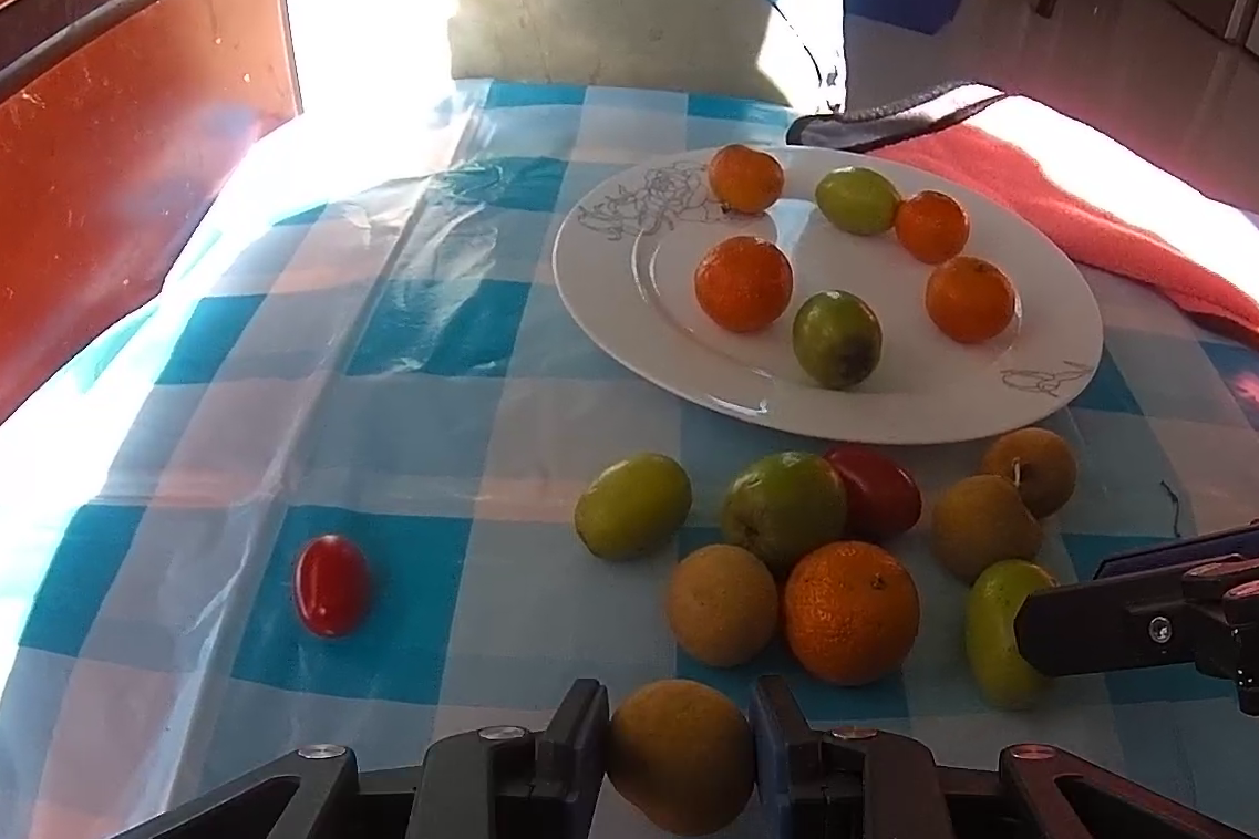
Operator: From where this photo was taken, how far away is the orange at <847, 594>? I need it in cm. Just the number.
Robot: 17.9
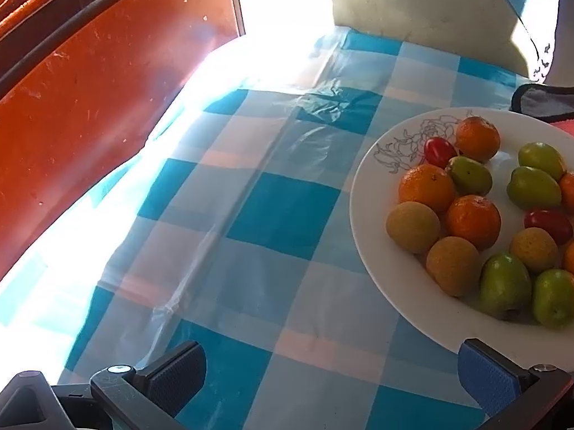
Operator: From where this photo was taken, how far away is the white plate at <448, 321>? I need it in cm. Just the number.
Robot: 19.8
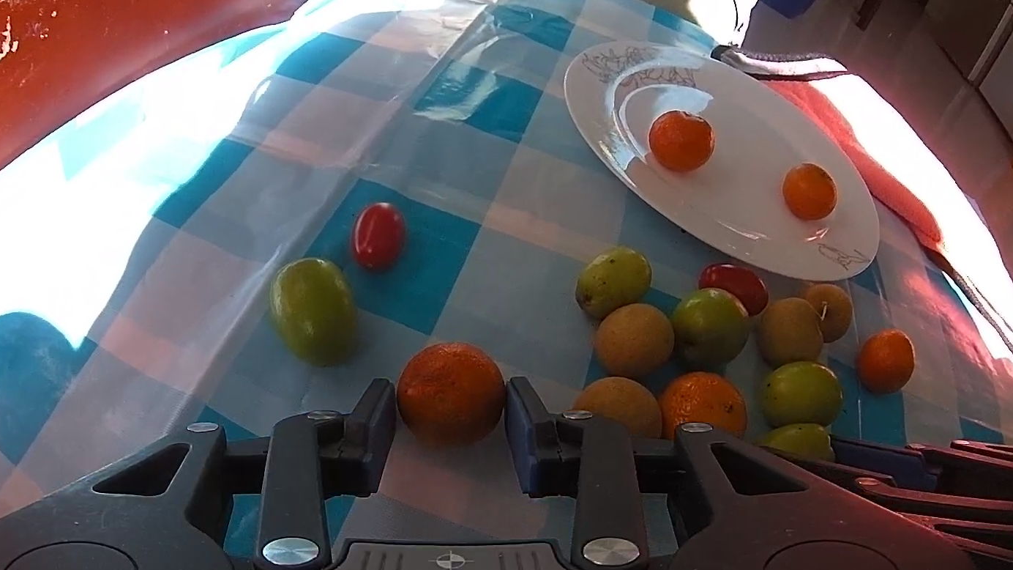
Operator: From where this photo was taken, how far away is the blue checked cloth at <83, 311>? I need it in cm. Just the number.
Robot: 17.2
